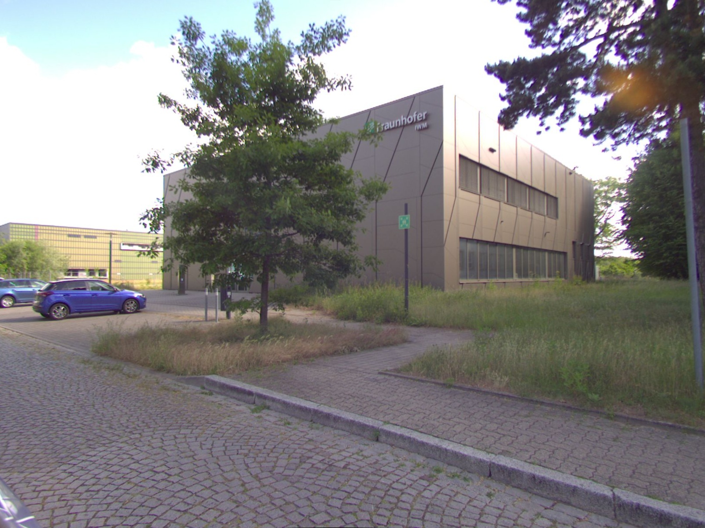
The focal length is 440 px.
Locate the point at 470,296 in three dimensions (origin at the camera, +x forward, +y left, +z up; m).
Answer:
(18.64, -4.94, -1.33)

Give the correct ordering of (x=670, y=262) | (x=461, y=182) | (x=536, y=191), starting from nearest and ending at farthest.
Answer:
1. (x=461, y=182)
2. (x=536, y=191)
3. (x=670, y=262)

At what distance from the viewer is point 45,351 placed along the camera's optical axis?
9529mm

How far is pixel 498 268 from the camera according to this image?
58131 millimetres

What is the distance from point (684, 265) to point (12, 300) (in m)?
51.1

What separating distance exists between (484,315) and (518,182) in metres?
18.2

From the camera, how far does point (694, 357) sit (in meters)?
6.12

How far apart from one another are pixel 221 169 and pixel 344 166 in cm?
275

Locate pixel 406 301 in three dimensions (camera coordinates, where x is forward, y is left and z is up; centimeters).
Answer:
(1534, -185, -128)

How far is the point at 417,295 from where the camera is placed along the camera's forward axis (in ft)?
57.4

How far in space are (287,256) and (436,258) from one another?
12.9m

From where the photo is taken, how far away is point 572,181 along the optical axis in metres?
38.0

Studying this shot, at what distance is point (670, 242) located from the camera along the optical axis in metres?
41.4

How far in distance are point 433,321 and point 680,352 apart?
7.16 meters

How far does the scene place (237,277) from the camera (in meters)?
9.43

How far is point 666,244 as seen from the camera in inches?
1644

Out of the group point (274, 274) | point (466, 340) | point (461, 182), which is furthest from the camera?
point (461, 182)

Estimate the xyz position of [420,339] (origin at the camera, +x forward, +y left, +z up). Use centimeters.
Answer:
(1043, -160, -172)

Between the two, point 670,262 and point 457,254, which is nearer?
point 457,254

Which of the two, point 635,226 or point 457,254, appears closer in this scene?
point 457,254

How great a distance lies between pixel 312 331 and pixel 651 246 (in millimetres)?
44808

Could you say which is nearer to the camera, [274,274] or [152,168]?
[152,168]

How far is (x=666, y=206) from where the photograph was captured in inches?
1678
